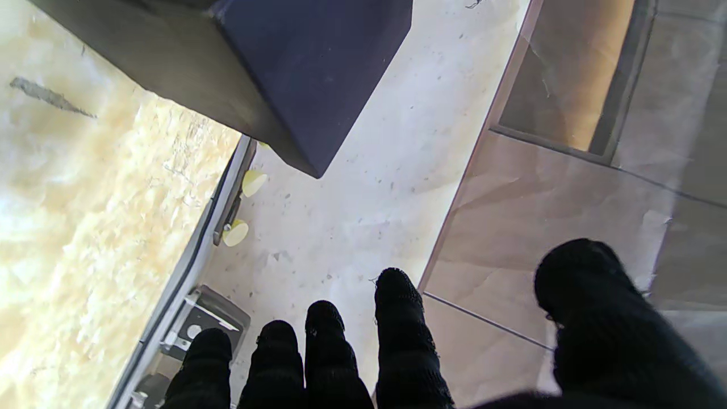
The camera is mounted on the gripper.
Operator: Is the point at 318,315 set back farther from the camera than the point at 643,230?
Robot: no
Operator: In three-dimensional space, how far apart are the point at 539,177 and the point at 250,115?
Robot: around 38.1 centimeters
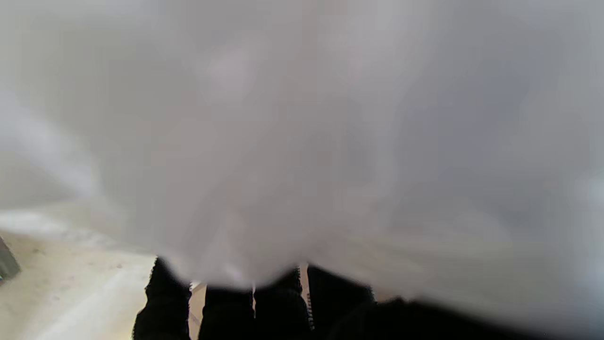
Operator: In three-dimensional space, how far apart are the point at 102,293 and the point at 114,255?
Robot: around 5.9 centimeters
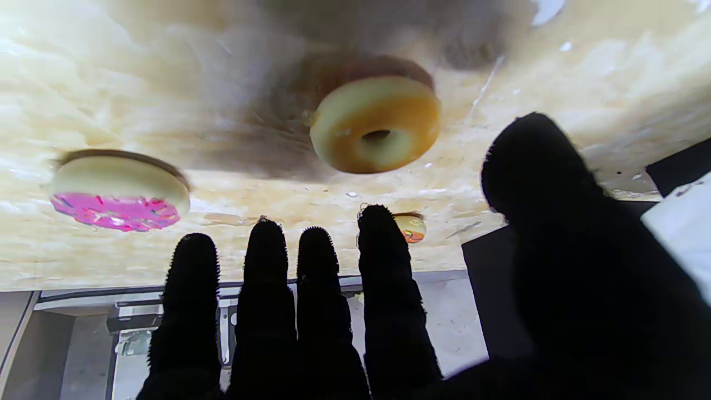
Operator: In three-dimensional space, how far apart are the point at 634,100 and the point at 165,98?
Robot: around 19.4 centimeters
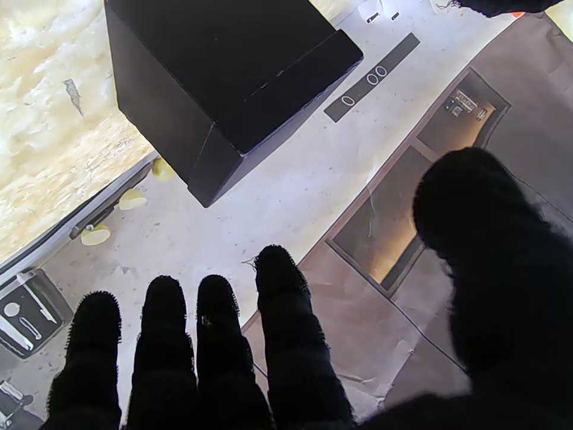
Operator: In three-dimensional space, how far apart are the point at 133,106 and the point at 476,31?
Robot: around 100.8 centimeters
